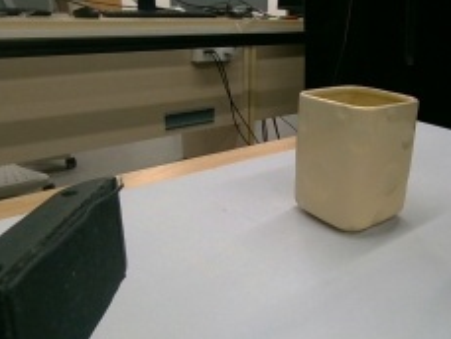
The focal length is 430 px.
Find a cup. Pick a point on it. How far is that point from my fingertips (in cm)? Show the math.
Where the fingertips would meet: at (310, 195), depth ≈ 11.4 cm
Cup: at (355, 156), depth ≈ 33.3 cm
Ahead = object depth - fingertip depth = 33.3 - 11.4 = 21.9 cm
Right of the fingertips ≈ 5.3 cm
Down from the fingertips ≈ -1.6 cm
Total distance = √(ahead² + right² + down²) = √(21.9² + 5.3² + (-1.6)²) = 22.6 cm
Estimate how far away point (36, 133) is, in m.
1.323
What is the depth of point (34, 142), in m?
1.329
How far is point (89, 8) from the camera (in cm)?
140.1
